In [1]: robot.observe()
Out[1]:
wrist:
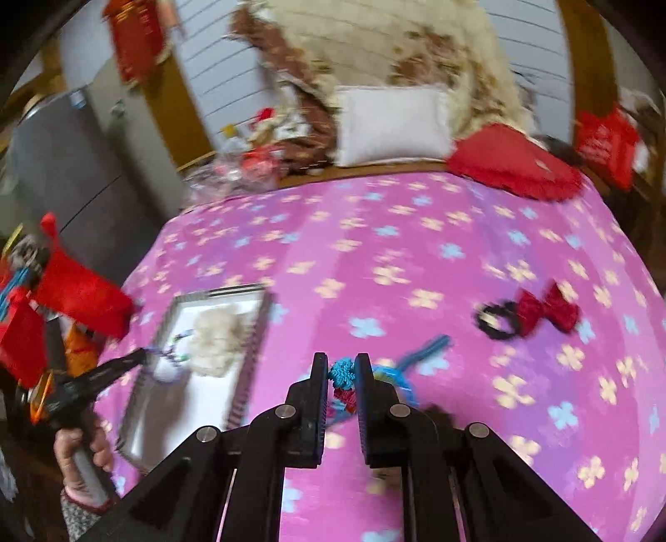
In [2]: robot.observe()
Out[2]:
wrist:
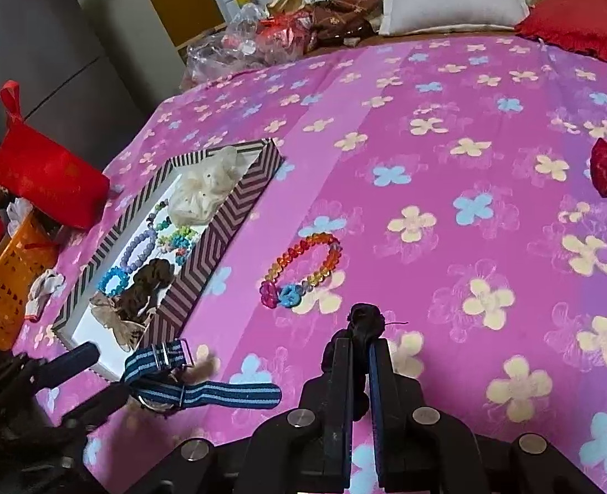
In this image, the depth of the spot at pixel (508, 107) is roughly 34.5 centimetres.
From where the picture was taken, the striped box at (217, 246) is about 35.1 centimetres away.
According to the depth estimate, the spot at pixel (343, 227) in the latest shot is 31.5 centimetres from the camera.
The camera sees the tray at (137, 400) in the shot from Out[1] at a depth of 31.9 centimetres.
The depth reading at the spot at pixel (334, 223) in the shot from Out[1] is 52.9 centimetres.
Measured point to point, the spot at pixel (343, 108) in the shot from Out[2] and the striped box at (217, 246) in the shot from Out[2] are 28.6 centimetres apart.
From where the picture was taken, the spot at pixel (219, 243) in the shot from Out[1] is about 61.8 centimetres away.
